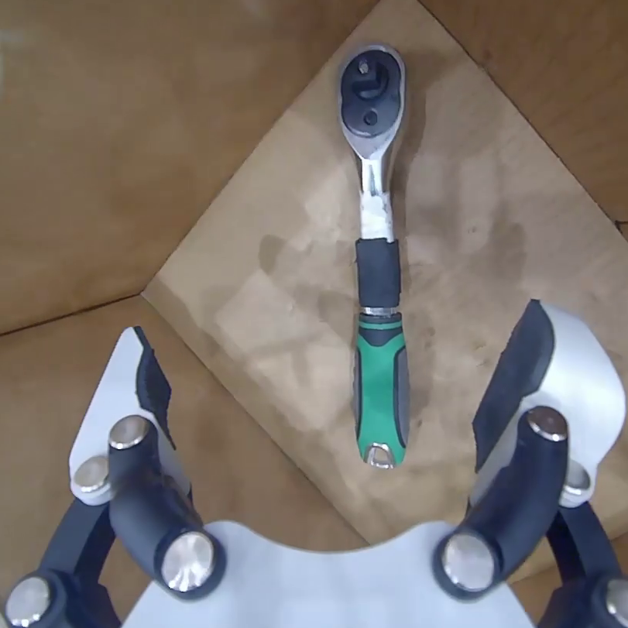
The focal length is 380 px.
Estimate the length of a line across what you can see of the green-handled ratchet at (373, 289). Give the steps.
Actual span ≈ 20.2 cm
Endpoints: (371, 45), (376, 466)
Apparent span = sqrt((376 - 371)^2 + (466 - 45)^2) = 421 px
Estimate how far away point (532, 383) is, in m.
0.084
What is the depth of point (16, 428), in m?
0.148
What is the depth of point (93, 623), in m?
0.066
